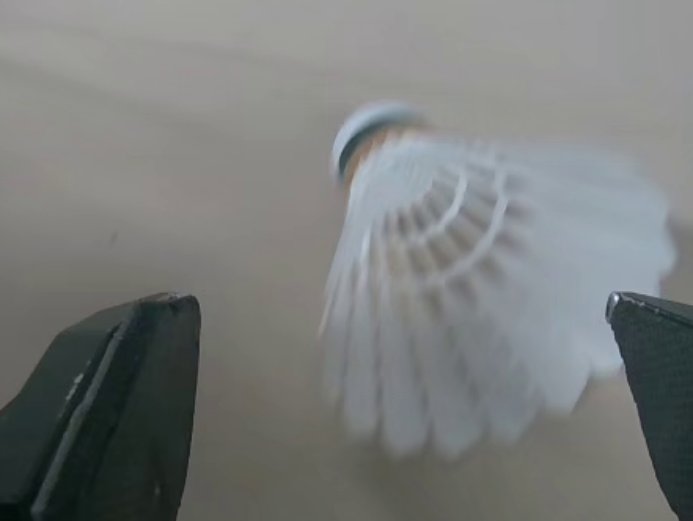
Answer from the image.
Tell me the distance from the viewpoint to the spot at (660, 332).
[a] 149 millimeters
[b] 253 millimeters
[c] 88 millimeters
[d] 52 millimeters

[c]

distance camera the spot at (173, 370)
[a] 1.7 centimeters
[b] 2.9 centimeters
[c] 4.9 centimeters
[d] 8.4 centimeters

[d]

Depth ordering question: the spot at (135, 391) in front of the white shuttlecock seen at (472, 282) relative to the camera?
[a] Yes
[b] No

[a]

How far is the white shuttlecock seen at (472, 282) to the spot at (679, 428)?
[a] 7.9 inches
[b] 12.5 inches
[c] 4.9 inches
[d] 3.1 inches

[d]

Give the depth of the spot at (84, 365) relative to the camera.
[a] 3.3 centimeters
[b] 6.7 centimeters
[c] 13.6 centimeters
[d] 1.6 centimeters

[b]

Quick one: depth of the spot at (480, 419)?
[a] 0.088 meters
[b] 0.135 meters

[b]

